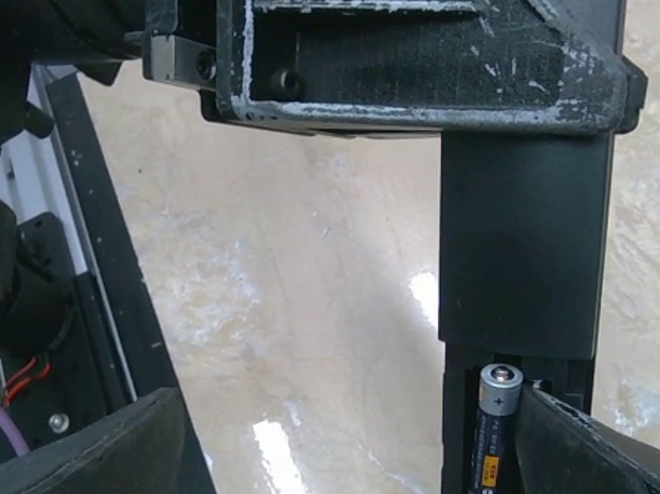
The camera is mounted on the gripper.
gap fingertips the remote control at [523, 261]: 6 centimeters
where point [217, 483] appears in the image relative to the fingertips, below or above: below
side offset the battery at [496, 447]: right by 4 centimeters
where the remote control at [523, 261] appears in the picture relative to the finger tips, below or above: above
